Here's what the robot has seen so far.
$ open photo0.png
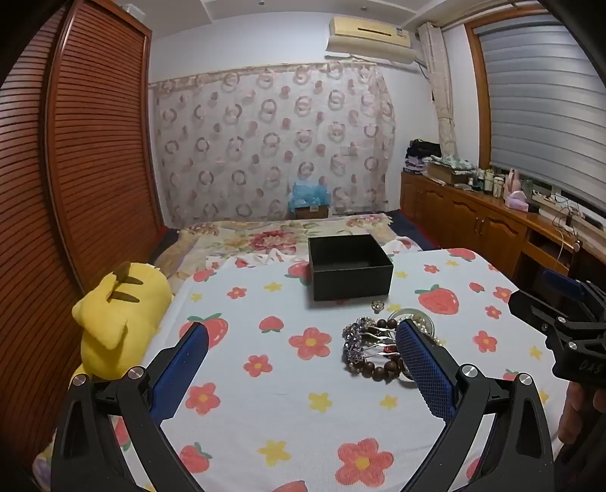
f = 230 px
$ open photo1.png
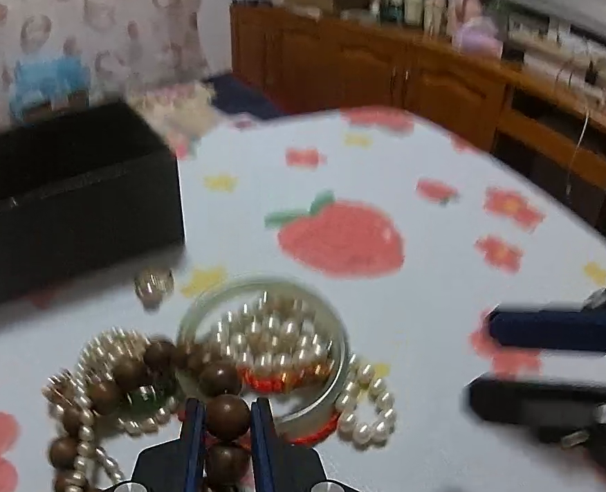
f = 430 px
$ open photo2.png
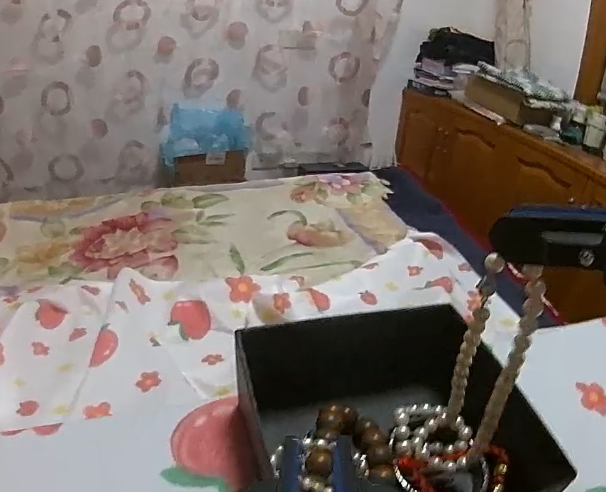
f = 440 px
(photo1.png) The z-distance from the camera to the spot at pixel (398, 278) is 23.2 cm.
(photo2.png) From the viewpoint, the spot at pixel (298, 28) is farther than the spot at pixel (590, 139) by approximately 34.4 cm.
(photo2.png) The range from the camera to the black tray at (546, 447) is 16.4 cm.
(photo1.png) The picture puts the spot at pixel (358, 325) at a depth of 20.2 cm.
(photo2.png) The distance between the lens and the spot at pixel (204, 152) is 177.3 cm.
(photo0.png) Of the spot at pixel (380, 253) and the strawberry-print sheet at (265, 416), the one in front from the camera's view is the strawberry-print sheet at (265, 416).
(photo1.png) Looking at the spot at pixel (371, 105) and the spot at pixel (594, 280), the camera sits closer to the spot at pixel (594, 280).
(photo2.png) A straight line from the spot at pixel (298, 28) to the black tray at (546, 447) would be 198.9 cm long.
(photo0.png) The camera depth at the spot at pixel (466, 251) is 48.5 cm.
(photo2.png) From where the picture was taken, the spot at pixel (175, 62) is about 173.5 cm away.
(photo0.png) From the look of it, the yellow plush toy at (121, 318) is 42.5 cm from the camera.
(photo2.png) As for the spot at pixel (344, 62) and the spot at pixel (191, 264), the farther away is the spot at pixel (344, 62).
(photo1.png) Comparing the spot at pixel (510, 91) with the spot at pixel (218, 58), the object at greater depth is the spot at pixel (218, 58).
